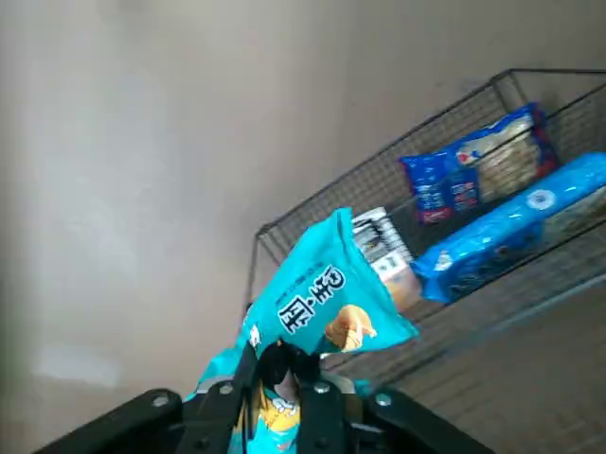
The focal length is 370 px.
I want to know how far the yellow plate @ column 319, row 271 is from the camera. no yellow plate in this image
